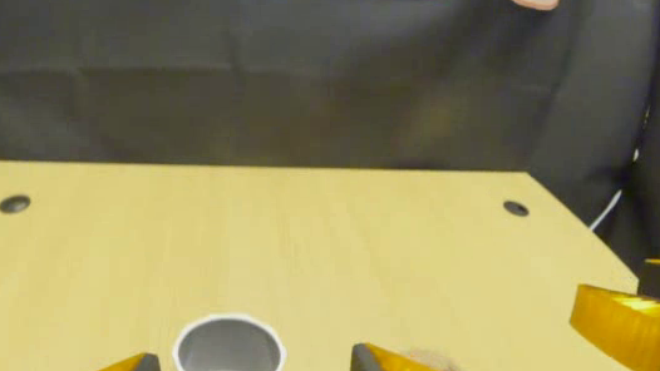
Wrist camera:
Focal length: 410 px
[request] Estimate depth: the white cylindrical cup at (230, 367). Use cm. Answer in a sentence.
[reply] Its depth is about 32.4 cm.
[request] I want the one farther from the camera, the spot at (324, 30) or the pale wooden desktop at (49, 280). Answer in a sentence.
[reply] The spot at (324, 30) is further.
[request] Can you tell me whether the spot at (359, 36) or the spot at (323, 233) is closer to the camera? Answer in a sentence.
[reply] The spot at (323, 233) is the nearer one.
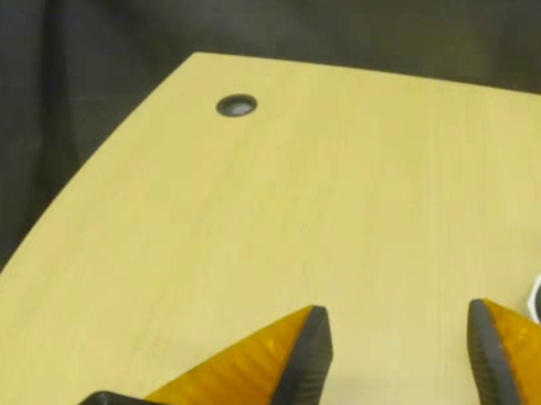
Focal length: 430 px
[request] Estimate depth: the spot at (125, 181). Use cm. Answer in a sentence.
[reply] Its depth is about 47.0 cm.
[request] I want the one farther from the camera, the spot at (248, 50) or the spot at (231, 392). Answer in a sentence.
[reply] The spot at (248, 50) is further.
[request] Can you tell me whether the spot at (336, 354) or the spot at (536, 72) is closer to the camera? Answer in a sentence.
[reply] The spot at (336, 354) is the nearer one.
